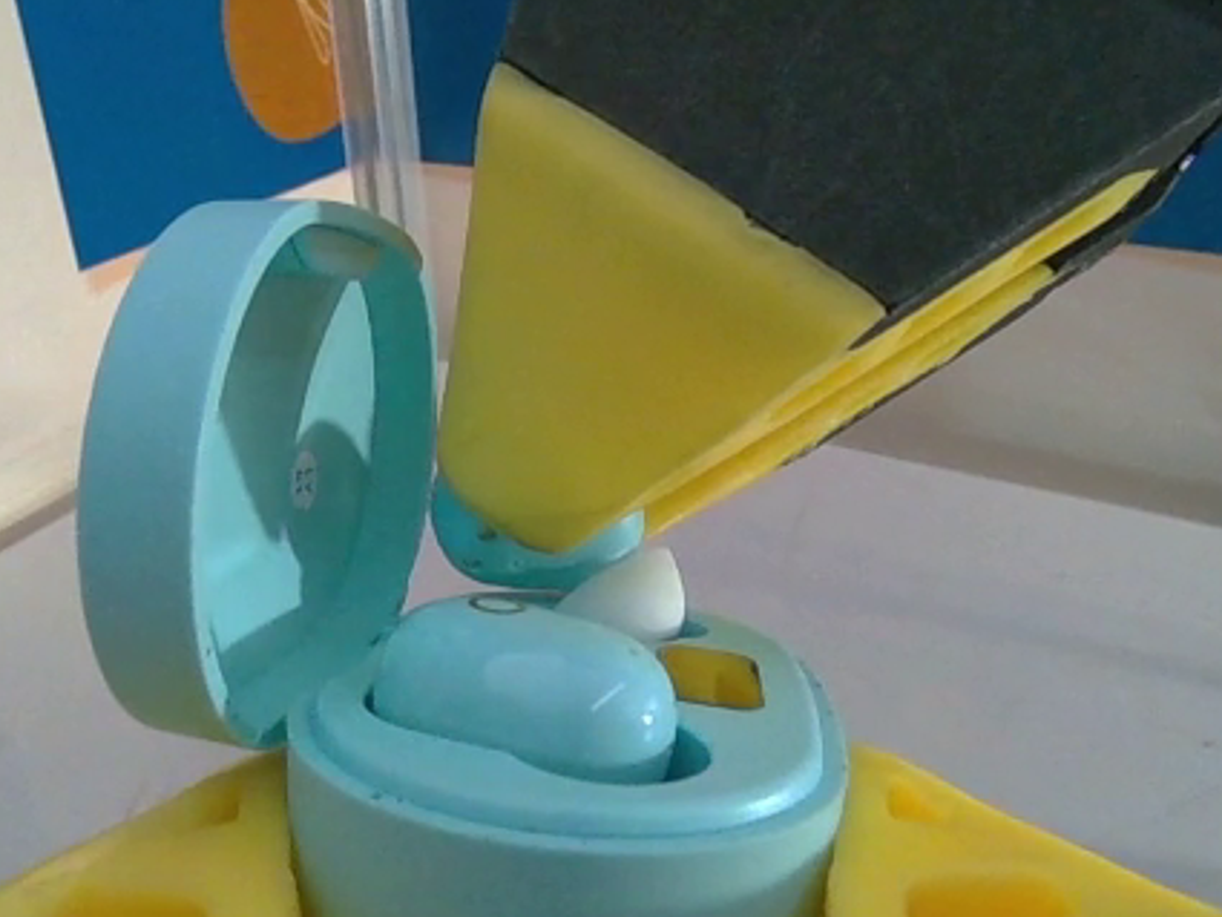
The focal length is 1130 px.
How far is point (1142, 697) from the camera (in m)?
0.486
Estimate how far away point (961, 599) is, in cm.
55.5
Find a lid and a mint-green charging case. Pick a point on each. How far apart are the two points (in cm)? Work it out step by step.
Lid: at (254, 458), depth ≈ 9.2 cm
Mint-green charging case: at (530, 912), depth ≈ 6.3 cm
Offset in the image plane ≈ 3.3 cm
Depth offset = 9.2 - 6.3 = 2.9 cm
Total distance = √(offset in the image plane² + depth offset²) = √(3.3² + 2.9²) = 4.4 cm
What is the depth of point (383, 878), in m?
0.065
